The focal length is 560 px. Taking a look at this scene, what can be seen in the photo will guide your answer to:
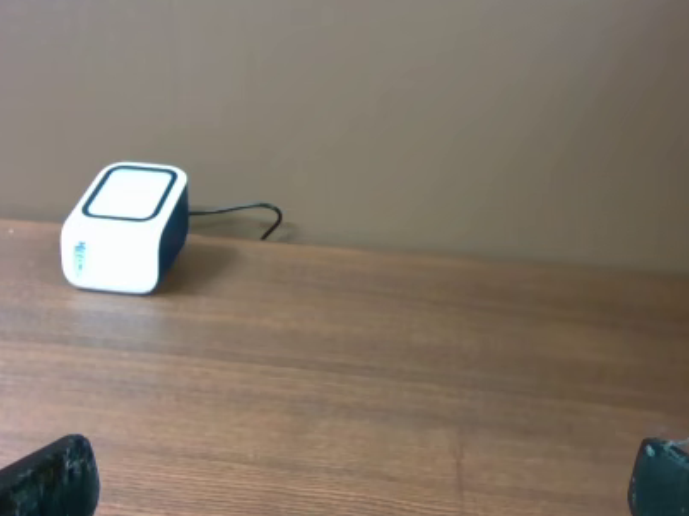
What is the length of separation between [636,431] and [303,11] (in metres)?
0.48

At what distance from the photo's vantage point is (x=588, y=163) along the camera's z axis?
1.956ft

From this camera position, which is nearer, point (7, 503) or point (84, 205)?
point (7, 503)

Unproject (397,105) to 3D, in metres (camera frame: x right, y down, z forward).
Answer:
(0.057, -0.162, 0.586)

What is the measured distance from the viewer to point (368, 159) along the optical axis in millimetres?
611

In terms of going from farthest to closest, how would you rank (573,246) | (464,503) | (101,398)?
(573,246) → (101,398) → (464,503)

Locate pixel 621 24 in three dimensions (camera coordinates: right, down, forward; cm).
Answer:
(27.6, -23.2, 53.8)

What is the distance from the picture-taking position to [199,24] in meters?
0.57

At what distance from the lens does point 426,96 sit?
580 mm

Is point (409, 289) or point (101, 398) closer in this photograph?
point (101, 398)

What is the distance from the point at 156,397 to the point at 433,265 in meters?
0.33

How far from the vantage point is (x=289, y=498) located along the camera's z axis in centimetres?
31.5

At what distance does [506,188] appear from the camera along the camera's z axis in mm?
614

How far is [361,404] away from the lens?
15.50 inches

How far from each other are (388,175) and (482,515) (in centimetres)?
38.9

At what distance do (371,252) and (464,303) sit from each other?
138 millimetres

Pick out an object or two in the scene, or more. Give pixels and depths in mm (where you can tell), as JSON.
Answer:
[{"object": "scanner", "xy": [127, 229], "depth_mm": 495}, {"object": "back wall", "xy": [506, 91], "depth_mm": 572}, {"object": "thin dark cable", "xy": [277, 212]}]

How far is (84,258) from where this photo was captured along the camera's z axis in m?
0.50
